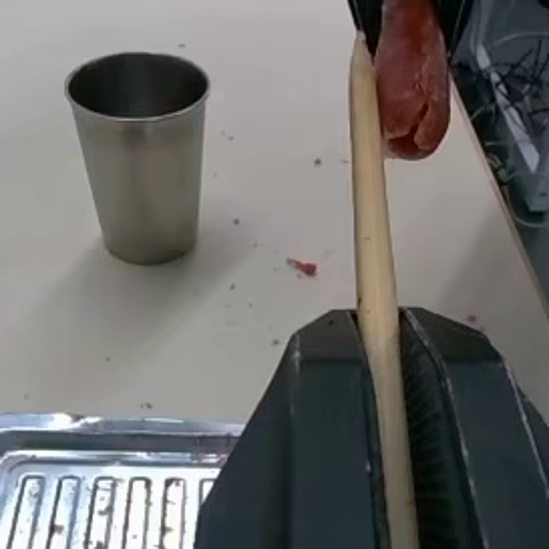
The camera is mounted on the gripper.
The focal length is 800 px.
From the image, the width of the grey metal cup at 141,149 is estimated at 5.1 centimeters.
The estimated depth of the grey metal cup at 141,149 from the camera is 33.4 centimeters.
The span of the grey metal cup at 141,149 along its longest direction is 9.8 centimeters.
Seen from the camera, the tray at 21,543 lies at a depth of 25.6 centimeters.
